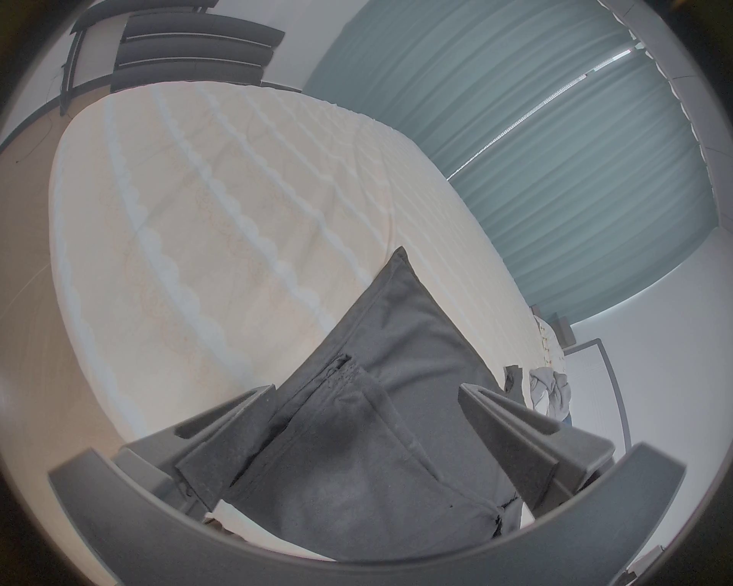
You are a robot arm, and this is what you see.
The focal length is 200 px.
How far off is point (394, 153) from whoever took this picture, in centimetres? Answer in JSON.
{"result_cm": 57.1}
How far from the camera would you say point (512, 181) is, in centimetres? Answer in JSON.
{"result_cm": 114.2}
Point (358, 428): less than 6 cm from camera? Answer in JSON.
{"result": false}
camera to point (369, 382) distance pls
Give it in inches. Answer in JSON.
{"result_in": 6.2}
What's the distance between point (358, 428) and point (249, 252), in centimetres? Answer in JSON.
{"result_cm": 16.4}
